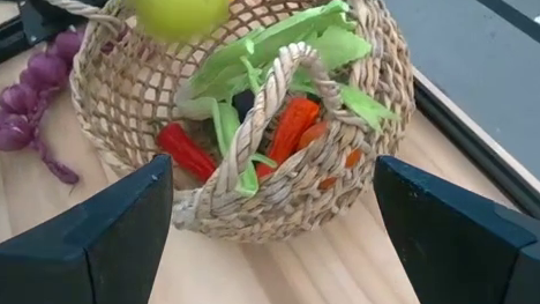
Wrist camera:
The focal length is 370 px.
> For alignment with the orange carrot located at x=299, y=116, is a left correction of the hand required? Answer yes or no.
no
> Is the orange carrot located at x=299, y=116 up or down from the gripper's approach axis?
down
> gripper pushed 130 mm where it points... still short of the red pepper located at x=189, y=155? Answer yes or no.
yes
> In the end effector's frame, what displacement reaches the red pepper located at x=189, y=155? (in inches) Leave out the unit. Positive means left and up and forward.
[2.9, -6.4, 12.2]
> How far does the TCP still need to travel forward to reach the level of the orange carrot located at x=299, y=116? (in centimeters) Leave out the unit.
26.5
